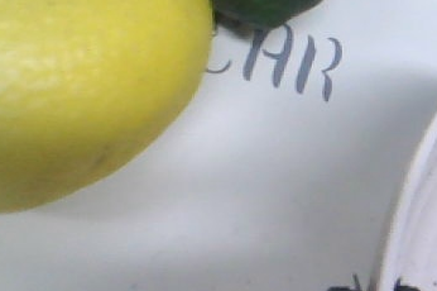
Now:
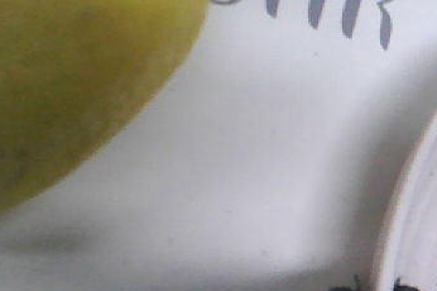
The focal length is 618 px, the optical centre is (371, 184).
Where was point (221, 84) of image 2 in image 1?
[212, 123]
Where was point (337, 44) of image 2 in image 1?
[292, 99]
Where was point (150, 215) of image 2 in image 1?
[165, 202]
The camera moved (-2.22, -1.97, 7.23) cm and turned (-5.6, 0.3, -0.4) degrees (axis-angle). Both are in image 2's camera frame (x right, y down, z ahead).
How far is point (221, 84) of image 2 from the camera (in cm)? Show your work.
In image 1: (212, 123)
Lens distortion: small
Without the rotation = (212, 123) rotated by (5.6, -0.3, 0.4) degrees = (207, 60)
Disparity in y = 60 - 84 = -24 px
Pixels from centre = 60 - 184 = -124 px
Depth = (focal length * move down - pixels from centre * move ahead) / disparity = (618 * (-1.97) - (-124) * 7.23) / (-24) = (-1217.46 - (-896.52)) / (-24) = -320.94 / (-24) = 13.4 cm
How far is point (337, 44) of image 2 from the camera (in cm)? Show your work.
In image 1: (292, 99)
Lens distortion: small
Without the rotation = (292, 99) rotated by (5.6, -0.3, 0.4) degrees = (288, 36)
Disparity in x = 288 - 337 = -49 px
Pixels from centre = 288 - 371 = -83 px
Depth = (focal length * move right - pixels from centre * move ahead) / disparity = (618 * (-2.22) - (-83) * 7.23) / (-49) = (-1371.96 - (-600.09)) / (-49) = -771.87 / (-49) = 15.8 cm
